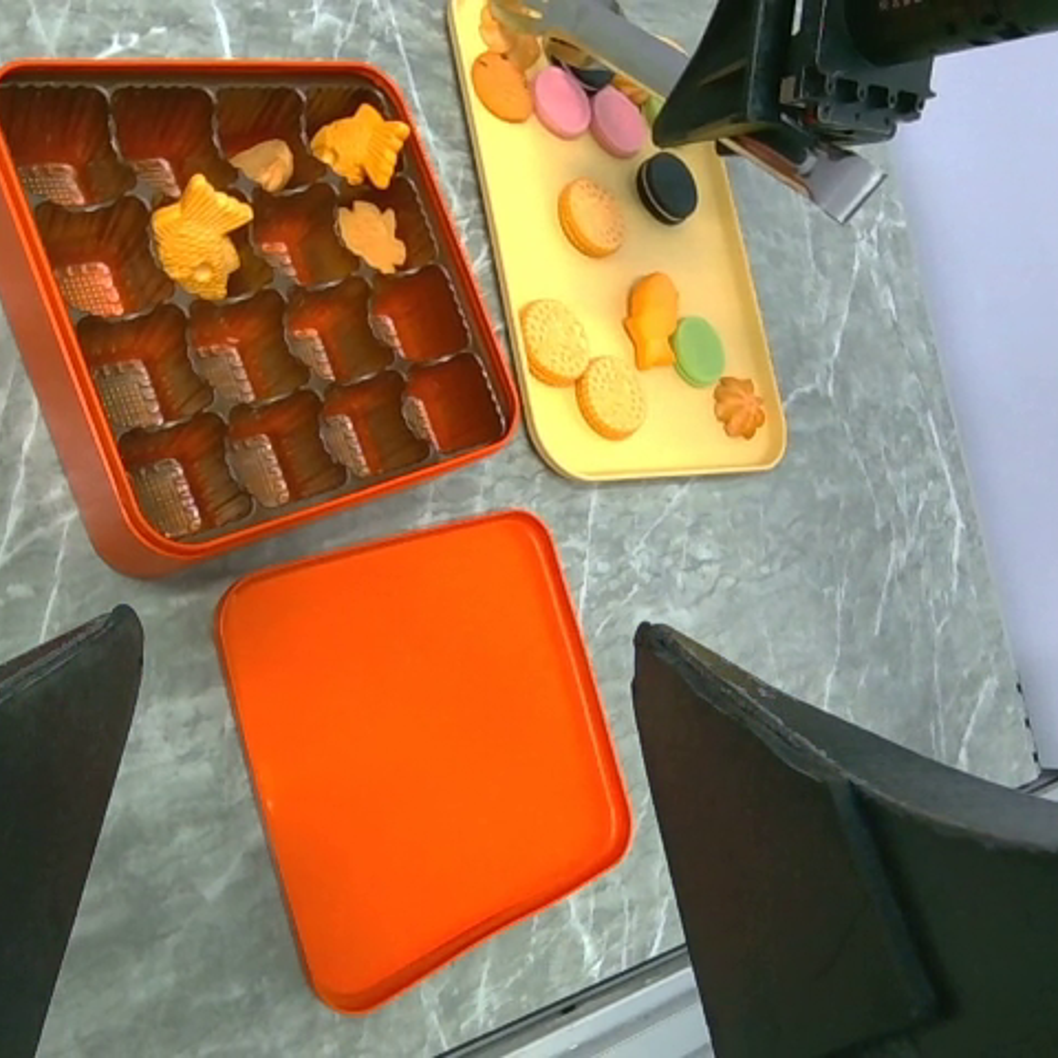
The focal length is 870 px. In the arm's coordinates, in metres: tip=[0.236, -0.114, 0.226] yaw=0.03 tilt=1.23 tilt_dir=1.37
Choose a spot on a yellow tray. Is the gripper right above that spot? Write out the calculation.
Yellow tray: at (525, 164)
Where the gripper would land: (97, 709)
Error right in the image ≈ 0.205 m
Error up in the image ≈ 0.324 m
Image right, in the arm's axes = (cos(yaw), sin(yaw)) = (cos(0.03), sin(0.03)) = (1.000, 0.030)
Image up, in the arm's axes = (-sin(yaw), cos(yaw)) = (-0.030, 1.000)
Move = error right * image right + error up * image up = 0.205 * (1.000, 0.030) + 0.324 * (-0.030, 1.000) = (0.195, 0.330) m
Goal = tip + move = (0.236, -0.114) + (0.195, 0.330) = (0.431, 0.216) m
Length of the move = sqrt(0.195^2 + 0.330^2) = 0.383 m
Lined up (within 0.02 m)? 0.383 >= 0.02, so no
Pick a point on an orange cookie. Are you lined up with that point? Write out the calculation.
Orange cookie: at (589, 214)
Where the gripper would land: (97, 709)
Error right in the image ≈ 0.245 m
Error up in the image ≈ 0.300 m
Image right, in the arm's axes = (cos(yaw), sin(yaw)) = (cos(0.03), sin(0.03)) = (1.000, 0.030)
Image up, in the arm's axes = (-sin(yaw), cos(yaw)) = (-0.030, 1.000)
Move = error right * image right + error up * image up = 0.245 * (1.000, 0.030) + 0.300 * (-0.030, 1.000) = (0.236, 0.307) m
Goal = tip + move = (0.236, -0.114) + (0.236, 0.307) = (0.472, 0.193) m
Length of the move = sqrt(0.236^2 + 0.307^2) = 0.387 m
Lined up (within 0.02 m)? 0.387 >= 0.02, so no
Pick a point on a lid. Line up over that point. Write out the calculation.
Lid: at (444, 794)
Where the gripper would land: (97, 709)
Error right in the image ≈ 0.156 m
Error up in the image ≈ -0.030 m
Image right, in the arm's axes = (cos(yaw), sin(yaw)) = (cos(0.03), sin(0.03)) = (1.000, 0.030)
Image up, in the arm's axes = (-sin(yaw), cos(yaw)) = (-0.030, 1.000)
Move = error right * image right + error up * image up = 0.156 * (1.000, 0.030) + (-0.030) * (-0.030, 1.000) = (0.157, -0.025) m
Goal = tip + move = (0.236, -0.114) + (0.157, -0.025) = (0.393, -0.139) m
Length of the move = sqrt(0.157^2 + (-0.025)^2) = 0.159 m
Lined up before moving (within 0.02 m)? 0.159 >= 0.02, so no
